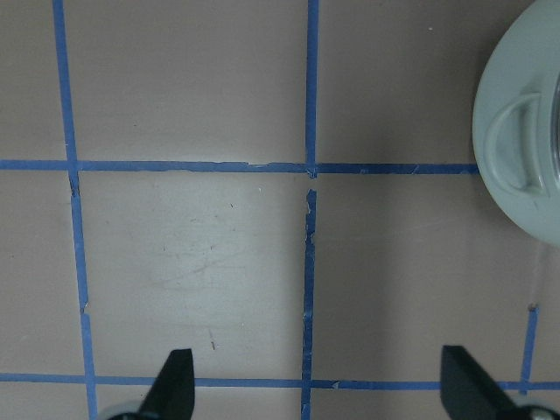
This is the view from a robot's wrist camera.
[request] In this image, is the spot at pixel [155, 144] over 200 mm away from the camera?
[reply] yep
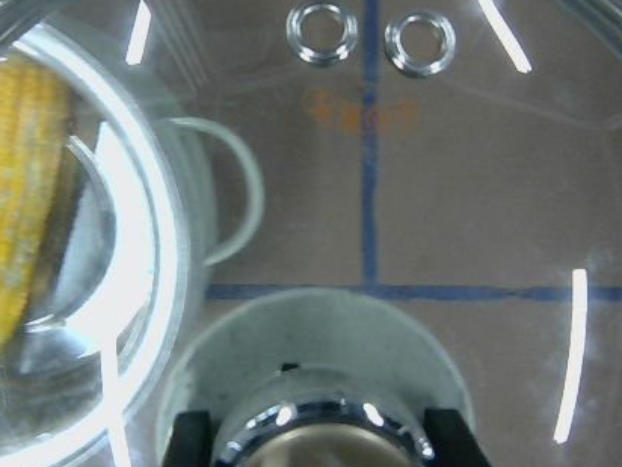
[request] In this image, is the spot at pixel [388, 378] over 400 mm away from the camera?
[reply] nope
